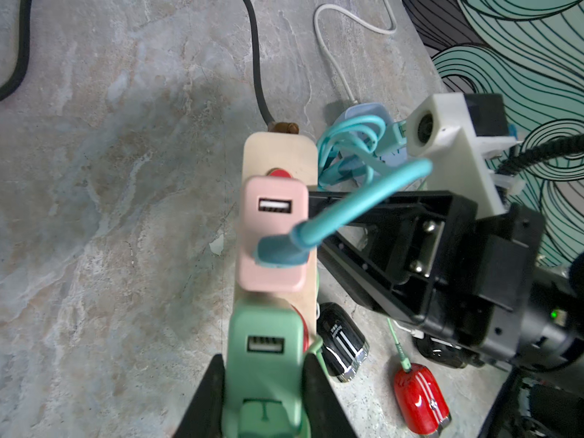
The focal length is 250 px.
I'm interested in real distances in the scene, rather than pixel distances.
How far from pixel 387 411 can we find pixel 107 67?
0.478 metres

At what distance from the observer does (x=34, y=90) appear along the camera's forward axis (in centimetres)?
19.9

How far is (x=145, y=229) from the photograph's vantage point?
0.218 metres

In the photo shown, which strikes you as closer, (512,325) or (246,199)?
(246,199)

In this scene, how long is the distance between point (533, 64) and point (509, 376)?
508 mm

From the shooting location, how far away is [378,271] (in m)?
0.133

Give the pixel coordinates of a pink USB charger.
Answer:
[275,279]

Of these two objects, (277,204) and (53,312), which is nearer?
(277,204)

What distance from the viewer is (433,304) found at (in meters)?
0.124

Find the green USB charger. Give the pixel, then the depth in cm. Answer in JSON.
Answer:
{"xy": [265, 352], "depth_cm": 7.9}

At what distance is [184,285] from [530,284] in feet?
0.767

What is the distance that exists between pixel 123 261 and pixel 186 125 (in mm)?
148

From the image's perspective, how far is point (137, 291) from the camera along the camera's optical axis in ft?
0.671

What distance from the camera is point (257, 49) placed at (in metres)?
0.331

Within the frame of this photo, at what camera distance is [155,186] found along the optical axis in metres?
0.231

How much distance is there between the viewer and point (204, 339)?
22.4 cm

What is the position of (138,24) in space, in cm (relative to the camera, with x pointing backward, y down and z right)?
(-25.9, -20.4, -17.2)

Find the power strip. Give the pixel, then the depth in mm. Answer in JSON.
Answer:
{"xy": [278, 152], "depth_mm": 130}

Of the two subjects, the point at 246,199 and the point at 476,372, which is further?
the point at 476,372

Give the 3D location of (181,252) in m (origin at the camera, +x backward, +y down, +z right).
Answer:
(-0.230, 0.031, -0.110)
